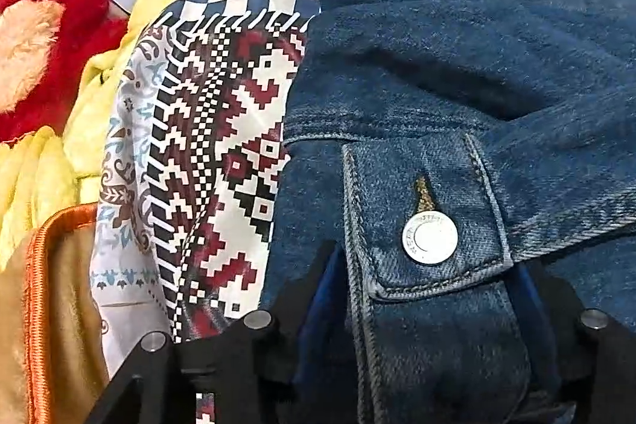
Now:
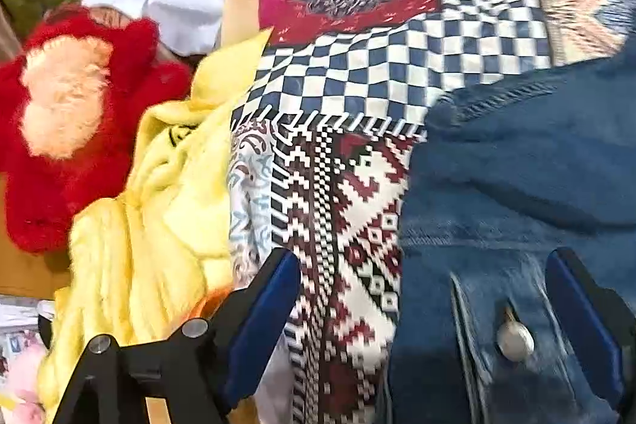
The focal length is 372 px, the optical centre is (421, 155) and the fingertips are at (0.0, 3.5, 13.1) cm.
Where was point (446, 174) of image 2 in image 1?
[337, 43]
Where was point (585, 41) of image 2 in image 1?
out of view
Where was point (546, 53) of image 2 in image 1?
out of view
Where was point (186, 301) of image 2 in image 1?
[46, 217]
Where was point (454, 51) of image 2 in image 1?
out of view
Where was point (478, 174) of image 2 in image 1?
[383, 41]
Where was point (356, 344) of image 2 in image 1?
[231, 286]
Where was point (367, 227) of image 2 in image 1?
[261, 138]
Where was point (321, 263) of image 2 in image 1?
[197, 180]
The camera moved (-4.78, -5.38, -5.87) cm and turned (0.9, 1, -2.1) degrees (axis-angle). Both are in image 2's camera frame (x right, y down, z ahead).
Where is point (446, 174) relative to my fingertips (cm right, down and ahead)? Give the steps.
Match in image 1: (337, 43)
Lens distortion: small
Corrected for the turn = (337, 43) rotated by (-0.9, -1, 2.1) degrees = (335, 46)
Shift in y = 46 - 174 = -128 px
Pixels from centre = 46 - 155 = -109 px
Depth = (focal length * move down - pixels from centre * move ahead) / shift = (372 * (-5.38) - (-109) * (-5.87)) / (-128) = (-2001.36 - 639.83) / (-128) = -2641.19 / (-128) = 20.6 cm
Right of the camera = (x - centre x) * depth / focal length = (446 - 421) * 20.6 / 372 = 1.4 cm
Down from the camera = (y - centre y) * depth / focal length = (174 - 155) * 20.6 / 372 = 1.1 cm
Offset = (right, down, depth) - fingertips = (1.4, 1.1, 20.6) - (0.0, 3.5, 13.1) = (1.4, -2.4, 7.5) cm
If I closed now, would that point be between the fingertips? no
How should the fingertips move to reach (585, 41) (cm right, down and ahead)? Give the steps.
Match in image 1: out of view, so can't triangulate
Depth ≈ 27.3 cm
Right of the camera ≈ 13.4 cm
Down from the camera ≈ -9.4 cm
Offset = (right, down, depth) - fingertips = (13.4, -9.4, 27.3) - (0.0, 3.5, 13.1) = (13.4, -12.9, 14.2) cm
If I closed now, would that point be between the fingertips? no
